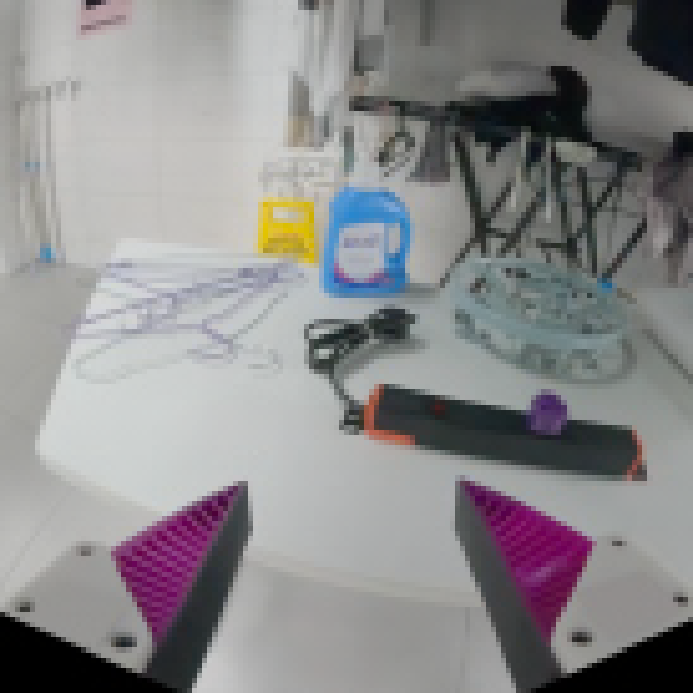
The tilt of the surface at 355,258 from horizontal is 90°.
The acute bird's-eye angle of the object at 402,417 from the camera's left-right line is 14°.
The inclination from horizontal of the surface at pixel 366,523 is 0°.
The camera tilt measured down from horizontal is 32°.
